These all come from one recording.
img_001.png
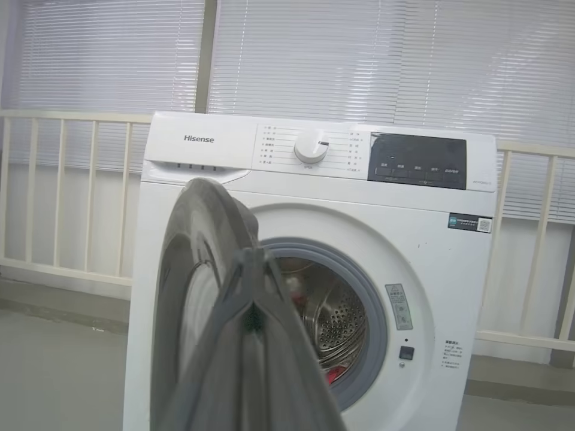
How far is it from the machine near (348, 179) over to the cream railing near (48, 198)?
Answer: Close to 1.314 metres.
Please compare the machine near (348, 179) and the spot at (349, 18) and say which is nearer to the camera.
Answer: Looks like the machine near (348, 179).
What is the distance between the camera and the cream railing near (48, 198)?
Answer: The camera is 1.146 metres from the cream railing near (48, 198).
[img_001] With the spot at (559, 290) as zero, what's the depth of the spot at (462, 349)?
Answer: Just about -0.860 metres.
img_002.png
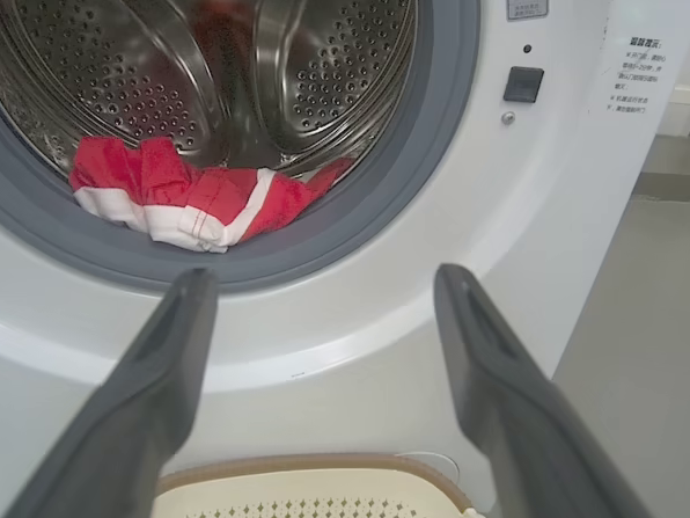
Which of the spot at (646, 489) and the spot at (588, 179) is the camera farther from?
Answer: That's the spot at (646, 489).
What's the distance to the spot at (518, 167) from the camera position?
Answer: About 0.378 metres.
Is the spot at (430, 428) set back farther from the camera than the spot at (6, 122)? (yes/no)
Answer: Yes.
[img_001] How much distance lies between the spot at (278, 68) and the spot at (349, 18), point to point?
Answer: I get 0.362 metres.
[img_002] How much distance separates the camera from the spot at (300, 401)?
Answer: Roughly 0.457 metres from the viewpoint.
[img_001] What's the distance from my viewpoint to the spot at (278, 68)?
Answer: The spot at (278, 68) sits about 1.250 metres away.
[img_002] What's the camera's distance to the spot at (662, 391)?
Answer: About 0.816 metres from the camera.
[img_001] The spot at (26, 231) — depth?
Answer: Somewhere near 1.148 metres.
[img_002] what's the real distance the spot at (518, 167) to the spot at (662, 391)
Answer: Somewhere around 0.595 metres.
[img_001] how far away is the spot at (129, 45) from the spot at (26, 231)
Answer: They're about 0.966 metres apart.
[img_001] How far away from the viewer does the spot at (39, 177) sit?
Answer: The spot at (39, 177) sits about 1.143 metres away.
